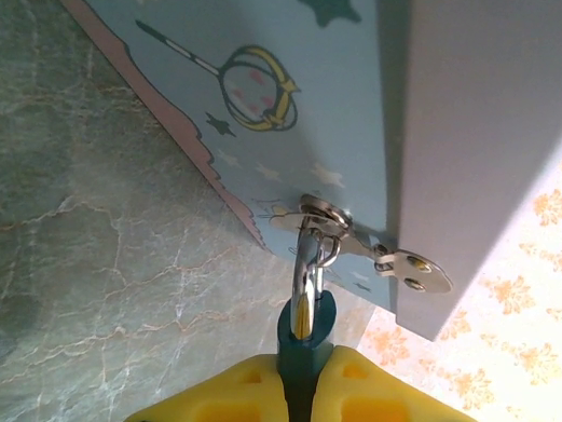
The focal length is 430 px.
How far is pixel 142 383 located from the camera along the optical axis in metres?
0.135

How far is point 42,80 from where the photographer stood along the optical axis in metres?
0.072

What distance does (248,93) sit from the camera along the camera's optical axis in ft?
0.207

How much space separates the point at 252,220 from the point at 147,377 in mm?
61

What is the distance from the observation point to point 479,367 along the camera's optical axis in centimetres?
57.5

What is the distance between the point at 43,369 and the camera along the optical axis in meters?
0.097

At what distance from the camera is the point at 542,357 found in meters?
0.557

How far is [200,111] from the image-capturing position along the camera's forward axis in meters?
0.079

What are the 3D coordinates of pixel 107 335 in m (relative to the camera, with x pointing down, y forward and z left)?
(0.032, 0.111, 0.045)

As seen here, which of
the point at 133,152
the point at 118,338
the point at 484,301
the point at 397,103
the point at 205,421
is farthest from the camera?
the point at 484,301

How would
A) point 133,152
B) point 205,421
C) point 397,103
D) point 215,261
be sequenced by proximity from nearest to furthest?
point 397,103
point 205,421
point 133,152
point 215,261

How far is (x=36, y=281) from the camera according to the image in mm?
86

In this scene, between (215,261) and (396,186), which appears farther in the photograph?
(215,261)

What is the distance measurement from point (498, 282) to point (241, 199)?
0.594 m

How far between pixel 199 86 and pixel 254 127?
11 mm

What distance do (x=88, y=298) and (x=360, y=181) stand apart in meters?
0.072

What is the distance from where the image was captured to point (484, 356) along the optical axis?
0.578m

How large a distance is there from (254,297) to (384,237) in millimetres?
116

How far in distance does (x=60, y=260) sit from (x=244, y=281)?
0.089 meters

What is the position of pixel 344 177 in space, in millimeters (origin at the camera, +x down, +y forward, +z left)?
(-5, 68, -10)

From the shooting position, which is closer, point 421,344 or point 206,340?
point 206,340

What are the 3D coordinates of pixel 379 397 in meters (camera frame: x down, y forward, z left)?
(0.032, 0.070, -0.017)

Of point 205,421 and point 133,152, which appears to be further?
point 133,152
